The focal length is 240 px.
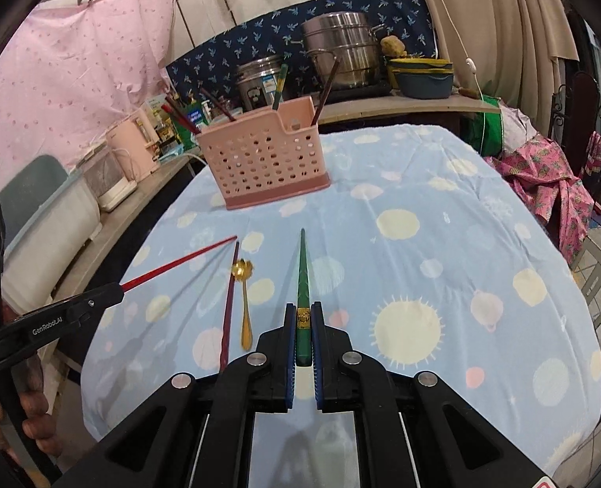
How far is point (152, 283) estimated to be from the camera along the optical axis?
13.05 inches

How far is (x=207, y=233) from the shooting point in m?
0.383

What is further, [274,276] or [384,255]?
[274,276]

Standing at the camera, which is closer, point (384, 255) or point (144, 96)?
point (384, 255)

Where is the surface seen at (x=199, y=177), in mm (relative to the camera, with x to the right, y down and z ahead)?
(-271, -180, 599)

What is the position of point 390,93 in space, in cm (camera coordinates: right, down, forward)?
(35.4, -60.4, 79.0)

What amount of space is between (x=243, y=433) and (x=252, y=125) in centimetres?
35.3

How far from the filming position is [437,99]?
0.637 m

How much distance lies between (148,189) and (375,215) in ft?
2.051

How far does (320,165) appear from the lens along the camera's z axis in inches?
14.70

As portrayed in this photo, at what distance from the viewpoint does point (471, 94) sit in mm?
615

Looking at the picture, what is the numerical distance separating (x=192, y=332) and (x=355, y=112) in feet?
2.274

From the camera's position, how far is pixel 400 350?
17.7cm

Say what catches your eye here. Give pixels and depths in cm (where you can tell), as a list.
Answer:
- pink basket (263, 164): 36.1 cm
- dark red chopstick (229, 305): 26.1 cm
- green chopstick (303, 280)

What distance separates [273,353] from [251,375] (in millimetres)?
15

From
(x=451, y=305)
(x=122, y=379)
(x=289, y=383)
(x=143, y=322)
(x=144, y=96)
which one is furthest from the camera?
(x=144, y=96)

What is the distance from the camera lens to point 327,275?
257 millimetres

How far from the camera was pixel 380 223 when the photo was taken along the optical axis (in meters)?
0.290
